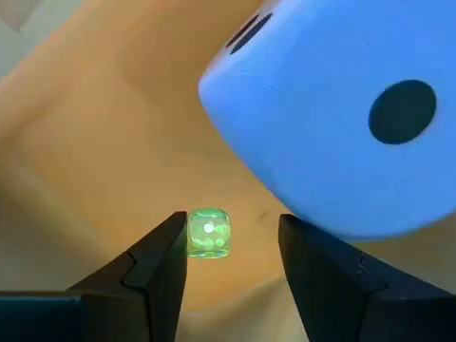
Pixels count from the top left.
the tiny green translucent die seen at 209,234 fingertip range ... 0.9 centimetres.
